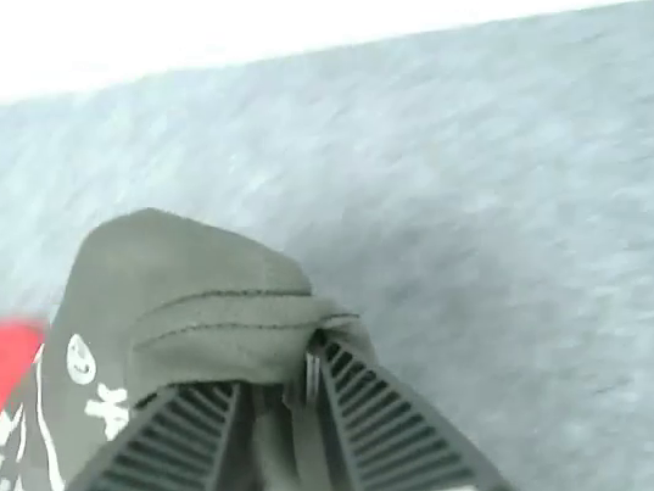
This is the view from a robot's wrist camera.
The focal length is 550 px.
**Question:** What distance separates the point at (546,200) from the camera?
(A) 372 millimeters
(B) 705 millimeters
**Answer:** A

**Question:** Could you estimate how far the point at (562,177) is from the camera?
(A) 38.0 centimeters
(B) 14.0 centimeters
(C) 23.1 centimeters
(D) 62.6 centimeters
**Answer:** A

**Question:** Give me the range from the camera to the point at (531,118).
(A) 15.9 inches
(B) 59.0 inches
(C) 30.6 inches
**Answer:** A

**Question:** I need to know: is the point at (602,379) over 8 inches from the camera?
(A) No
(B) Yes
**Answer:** B

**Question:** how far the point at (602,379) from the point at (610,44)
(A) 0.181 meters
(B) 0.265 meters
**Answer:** B

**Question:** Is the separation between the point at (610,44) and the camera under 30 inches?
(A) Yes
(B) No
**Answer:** A

